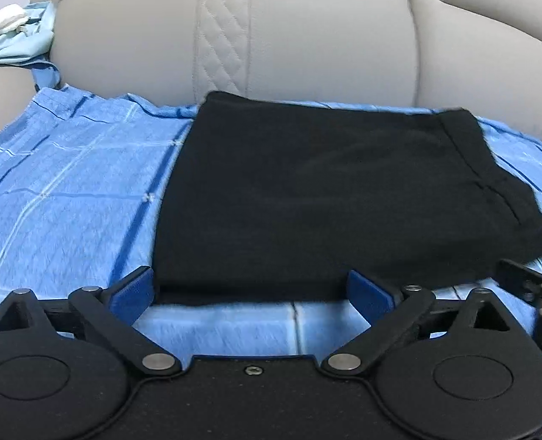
- Camera-to-pixel x=468, y=245 range?
- 18.0 centimetres.
- How far is pixel x=310, y=289 from me, looking through this camera?
- 16.0 centimetres.
- Does the camera see pixel x=79, y=190 from a shorter distance than pixel x=297, y=71? Return a boolean.
- True
- How far is pixel x=137, y=171 from where the picture was taken?
- 28.6 centimetres.
- What's the distance from my viewpoint to pixel x=43, y=122?
- 39.9 centimetres.
- Let me know the depth of pixel x=497, y=318.
- 7.6 centimetres.
- In the actual world, pixel x=43, y=122 is how far from pixel x=310, y=289?
- 49.6 centimetres.
- Please compute the straight-line distance between pixel x=137, y=171 and pixel x=297, y=71.
- 31.4 centimetres.
